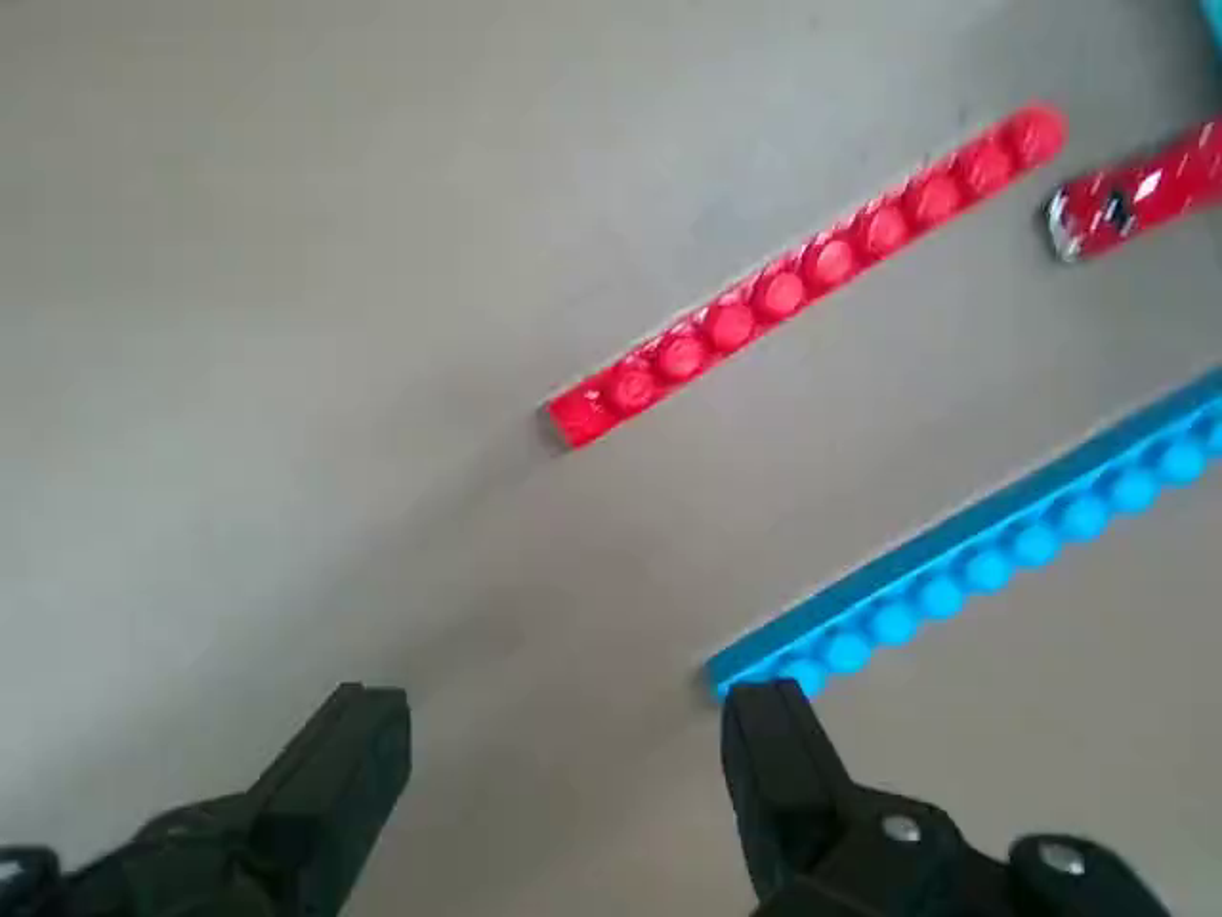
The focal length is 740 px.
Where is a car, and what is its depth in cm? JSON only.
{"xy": [1096, 211], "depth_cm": 42.4}
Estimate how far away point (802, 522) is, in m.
0.471
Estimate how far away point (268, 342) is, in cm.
43.5
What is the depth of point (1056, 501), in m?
0.439
